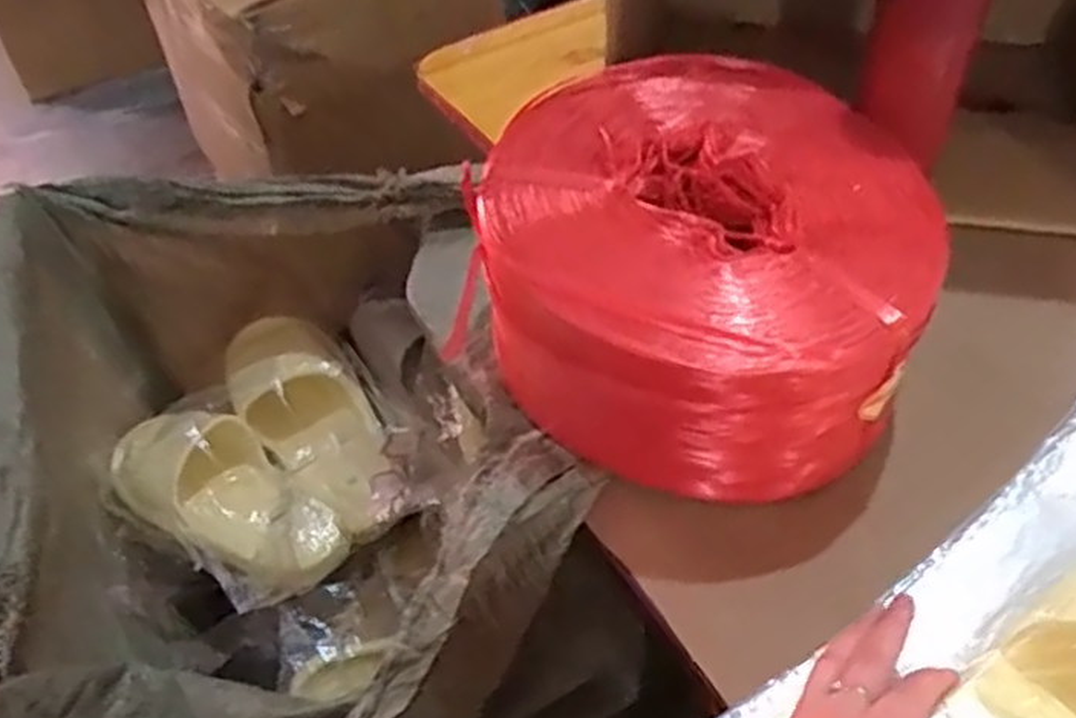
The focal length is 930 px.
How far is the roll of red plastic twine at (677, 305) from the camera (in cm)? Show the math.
Opposite edges: (471, 260), (950, 260)
Real size ≈ 31.0 cm
Size in pixels = 950 − 471 = 479 px
Distance from the camera = focal length × real size ÷ size in pixels = 930 × 31.0 ÷ 479 = 60.2 cm
